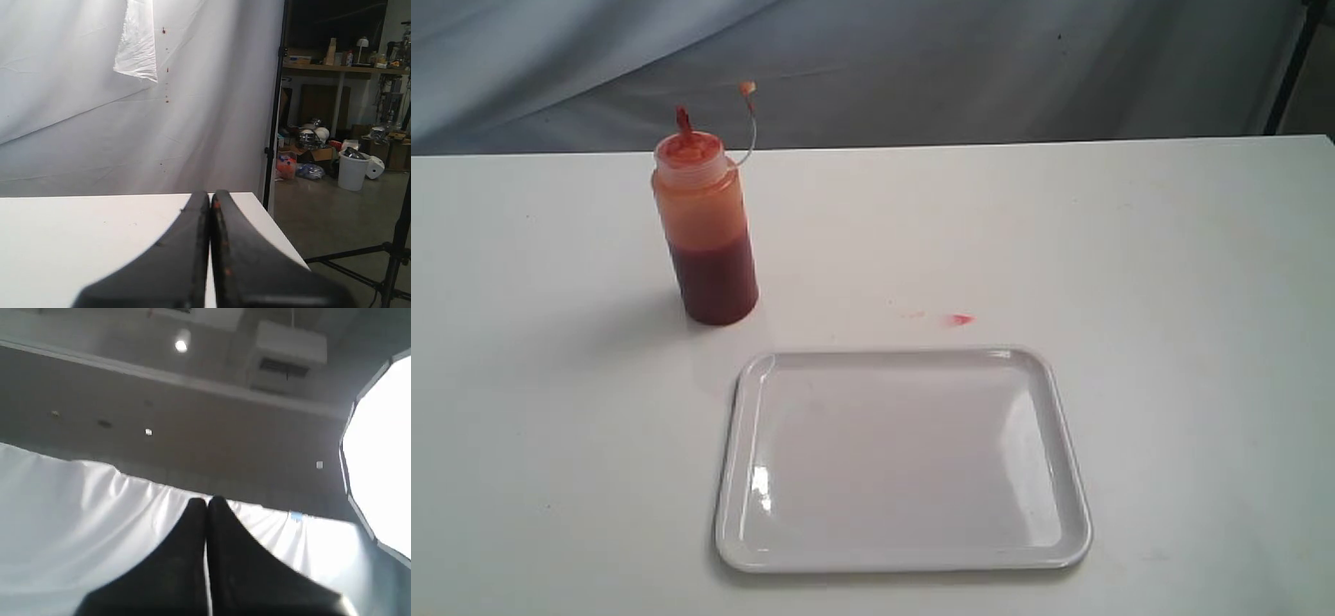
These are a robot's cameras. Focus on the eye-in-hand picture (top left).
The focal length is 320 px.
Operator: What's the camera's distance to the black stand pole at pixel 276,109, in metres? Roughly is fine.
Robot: 1.31 metres
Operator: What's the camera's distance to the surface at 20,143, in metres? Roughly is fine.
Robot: 1.08 metres
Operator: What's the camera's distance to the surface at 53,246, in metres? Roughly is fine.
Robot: 0.51 metres
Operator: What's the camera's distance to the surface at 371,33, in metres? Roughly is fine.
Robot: 3.16 metres
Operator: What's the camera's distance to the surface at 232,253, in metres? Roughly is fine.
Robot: 0.07 metres
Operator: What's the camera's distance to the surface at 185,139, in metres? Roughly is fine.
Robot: 1.24 metres
